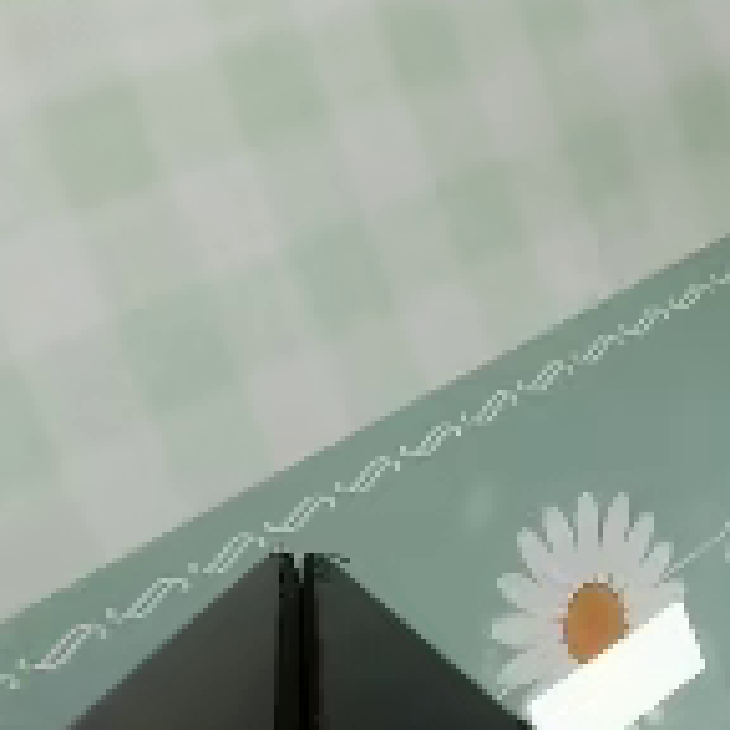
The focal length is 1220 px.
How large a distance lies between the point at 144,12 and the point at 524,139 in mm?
180

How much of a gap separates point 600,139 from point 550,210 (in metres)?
0.047

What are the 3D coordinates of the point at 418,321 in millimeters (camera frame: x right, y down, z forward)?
(22, -18, 501)

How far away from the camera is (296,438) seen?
465 millimetres

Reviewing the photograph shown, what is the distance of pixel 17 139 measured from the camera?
413mm

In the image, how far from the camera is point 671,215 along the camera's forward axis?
586 millimetres

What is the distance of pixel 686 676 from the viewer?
572 mm

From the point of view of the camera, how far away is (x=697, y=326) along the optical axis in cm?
59.1

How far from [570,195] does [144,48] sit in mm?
207

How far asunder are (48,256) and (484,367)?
192 millimetres

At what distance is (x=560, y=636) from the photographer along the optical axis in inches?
20.94

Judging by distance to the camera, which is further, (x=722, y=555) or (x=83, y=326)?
(x=722, y=555)

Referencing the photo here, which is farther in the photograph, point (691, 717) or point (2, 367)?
point (691, 717)

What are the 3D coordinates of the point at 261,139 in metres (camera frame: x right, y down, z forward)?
(-0.040, -0.086, 0.465)

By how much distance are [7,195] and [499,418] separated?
22.4 cm

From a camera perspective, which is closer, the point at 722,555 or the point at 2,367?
the point at 2,367

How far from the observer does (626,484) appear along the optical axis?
55.8 cm

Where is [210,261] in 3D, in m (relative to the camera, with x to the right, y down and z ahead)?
(-0.057, -0.039, 0.451)

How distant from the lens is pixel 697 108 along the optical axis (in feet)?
1.967

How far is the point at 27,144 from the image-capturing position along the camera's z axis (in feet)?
1.360

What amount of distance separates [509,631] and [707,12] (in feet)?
1.042
